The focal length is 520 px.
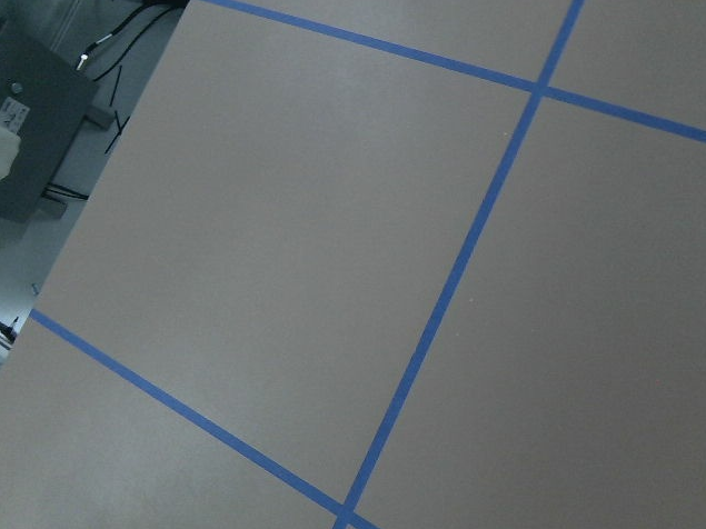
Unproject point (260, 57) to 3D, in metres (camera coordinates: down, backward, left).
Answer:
(-0.217, -0.542, 0.097)

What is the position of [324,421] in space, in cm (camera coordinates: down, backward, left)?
(13.6, -44.6, 2.5)

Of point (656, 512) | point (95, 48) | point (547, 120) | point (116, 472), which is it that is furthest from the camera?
point (95, 48)

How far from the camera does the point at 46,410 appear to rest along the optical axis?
0.53m

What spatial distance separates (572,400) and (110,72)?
1.60 meters

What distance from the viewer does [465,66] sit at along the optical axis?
1.562ft

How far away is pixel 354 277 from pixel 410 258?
5.4 centimetres

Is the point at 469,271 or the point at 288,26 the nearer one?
the point at 469,271

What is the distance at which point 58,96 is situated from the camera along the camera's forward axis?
1.35 m

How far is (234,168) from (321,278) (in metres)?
0.15

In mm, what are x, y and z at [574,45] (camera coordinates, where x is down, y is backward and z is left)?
(-192, -451, -194)

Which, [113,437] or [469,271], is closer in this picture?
[469,271]

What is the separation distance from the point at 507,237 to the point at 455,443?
0.17 meters

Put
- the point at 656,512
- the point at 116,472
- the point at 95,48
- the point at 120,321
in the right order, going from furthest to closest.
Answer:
1. the point at 95,48
2. the point at 120,321
3. the point at 116,472
4. the point at 656,512

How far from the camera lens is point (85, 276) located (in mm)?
545

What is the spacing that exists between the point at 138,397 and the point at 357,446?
22.3cm

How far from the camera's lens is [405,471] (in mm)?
419

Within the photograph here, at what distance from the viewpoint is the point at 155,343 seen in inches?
19.94

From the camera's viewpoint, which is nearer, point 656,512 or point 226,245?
point 656,512

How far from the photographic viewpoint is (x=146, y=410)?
49.5cm

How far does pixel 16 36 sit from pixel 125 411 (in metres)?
1.12

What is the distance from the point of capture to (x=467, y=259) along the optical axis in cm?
44.0

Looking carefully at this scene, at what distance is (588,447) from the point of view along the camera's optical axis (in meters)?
0.39
